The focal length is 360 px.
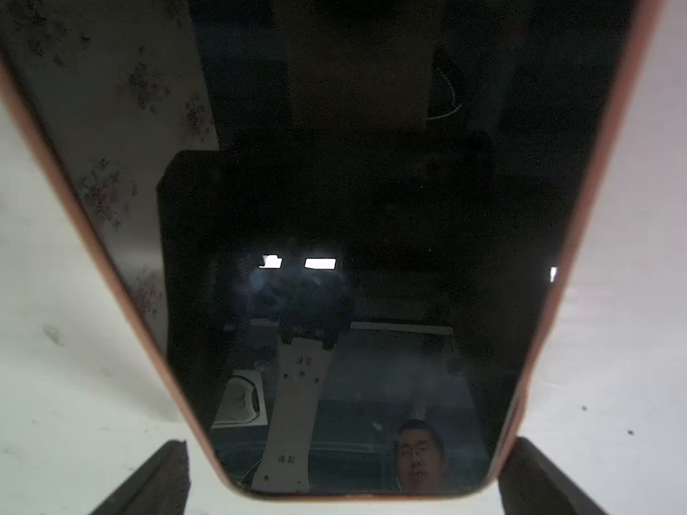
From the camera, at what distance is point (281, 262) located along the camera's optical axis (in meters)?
0.069

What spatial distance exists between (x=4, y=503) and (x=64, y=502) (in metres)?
0.023

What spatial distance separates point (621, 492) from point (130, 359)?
0.154 m

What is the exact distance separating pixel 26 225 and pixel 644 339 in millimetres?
127

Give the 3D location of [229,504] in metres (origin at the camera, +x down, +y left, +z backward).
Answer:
(0.083, 0.041, -0.133)

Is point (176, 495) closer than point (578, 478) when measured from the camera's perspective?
Yes

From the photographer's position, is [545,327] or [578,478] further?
[578,478]

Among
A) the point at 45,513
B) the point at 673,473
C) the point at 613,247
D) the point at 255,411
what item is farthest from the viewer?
the point at 45,513

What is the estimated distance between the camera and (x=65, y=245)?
7.0 centimetres

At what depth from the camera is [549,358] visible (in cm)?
8.4

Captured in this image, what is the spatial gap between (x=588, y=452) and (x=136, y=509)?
0.385 feet

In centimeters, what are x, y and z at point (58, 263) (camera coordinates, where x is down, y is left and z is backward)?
(0.1, 5.6, -7.2)

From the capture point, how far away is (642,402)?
0.303ft

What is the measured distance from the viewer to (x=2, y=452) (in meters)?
0.114

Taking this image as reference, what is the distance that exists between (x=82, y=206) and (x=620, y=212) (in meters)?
0.092

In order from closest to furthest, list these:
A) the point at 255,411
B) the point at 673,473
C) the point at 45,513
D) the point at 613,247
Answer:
1. the point at 613,247
2. the point at 255,411
3. the point at 673,473
4. the point at 45,513

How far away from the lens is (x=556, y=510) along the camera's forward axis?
0.234 ft

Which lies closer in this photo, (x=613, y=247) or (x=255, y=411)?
(x=613, y=247)

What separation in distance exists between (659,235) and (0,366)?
146 millimetres

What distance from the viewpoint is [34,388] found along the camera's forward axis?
95 millimetres

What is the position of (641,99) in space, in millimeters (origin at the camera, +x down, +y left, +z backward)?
(-21, -43, -52)

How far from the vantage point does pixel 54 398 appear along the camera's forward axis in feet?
0.319

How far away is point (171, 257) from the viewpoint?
0.225 ft
